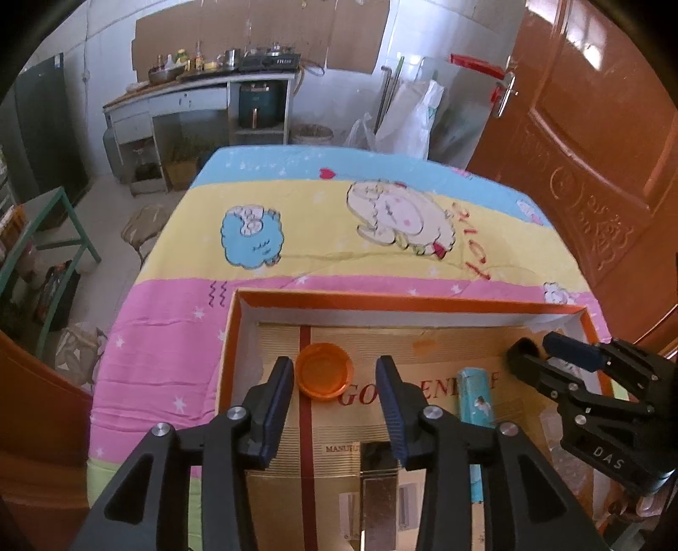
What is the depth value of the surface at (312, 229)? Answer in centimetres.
Approximately 20.8 cm.
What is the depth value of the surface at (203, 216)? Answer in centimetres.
Approximately 20.5 cm.
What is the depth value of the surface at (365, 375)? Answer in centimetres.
Approximately 14.1 cm.
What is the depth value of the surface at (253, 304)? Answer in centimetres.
Approximately 13.3 cm.
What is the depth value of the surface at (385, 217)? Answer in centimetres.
Approximately 22.9 cm.
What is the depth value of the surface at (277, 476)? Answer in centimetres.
Approximately 10.2 cm.
